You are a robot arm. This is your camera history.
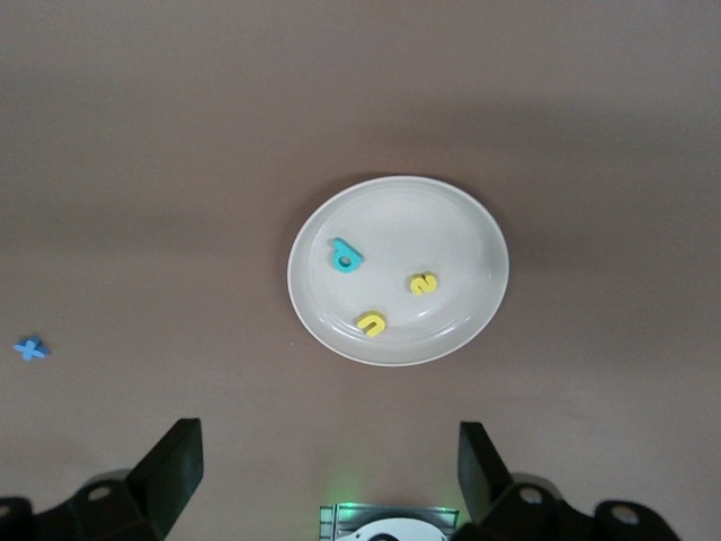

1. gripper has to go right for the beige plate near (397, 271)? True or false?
True.
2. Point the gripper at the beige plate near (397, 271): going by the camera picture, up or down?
In the picture, up.
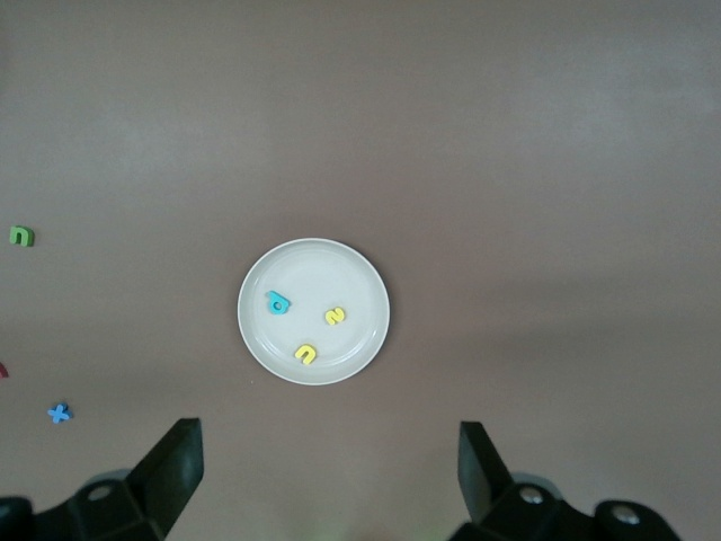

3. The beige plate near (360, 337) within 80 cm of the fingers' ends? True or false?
True.
